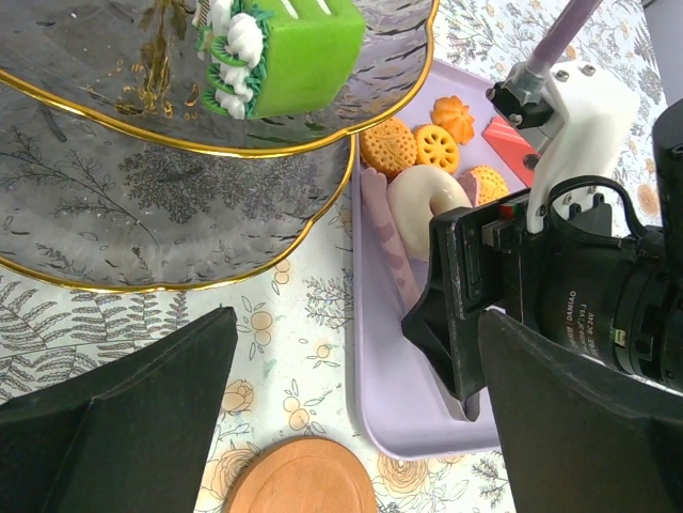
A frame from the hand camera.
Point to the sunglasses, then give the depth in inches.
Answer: sunglasses not found
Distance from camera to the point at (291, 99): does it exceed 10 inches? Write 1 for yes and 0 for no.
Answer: 0
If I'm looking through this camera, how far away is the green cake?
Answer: 5.1 inches
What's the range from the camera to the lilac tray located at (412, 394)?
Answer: 11.9 inches
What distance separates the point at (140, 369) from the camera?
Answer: 3.8 inches
